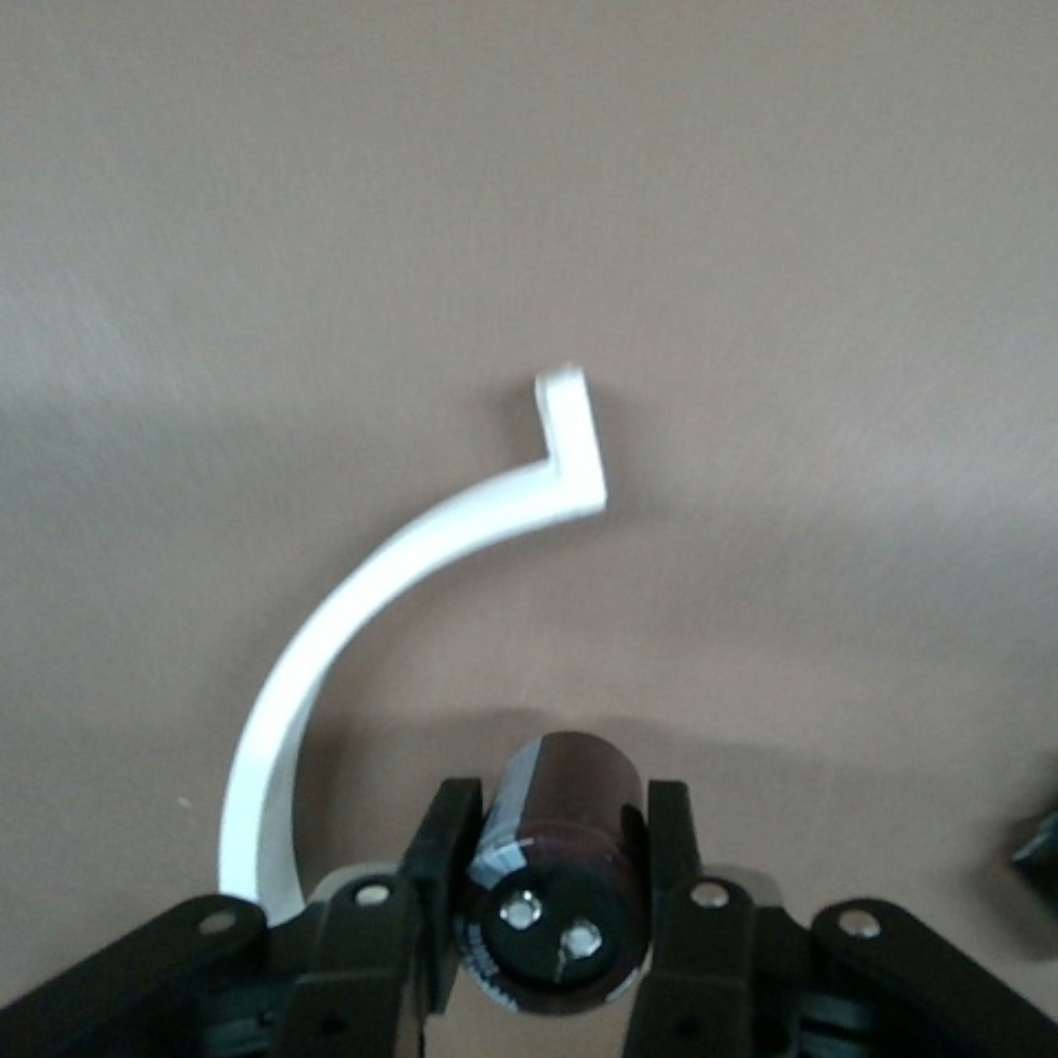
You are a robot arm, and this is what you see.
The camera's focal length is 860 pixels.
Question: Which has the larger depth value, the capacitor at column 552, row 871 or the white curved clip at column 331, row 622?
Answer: The white curved clip.

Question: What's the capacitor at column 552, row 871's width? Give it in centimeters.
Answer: 2.8 cm.

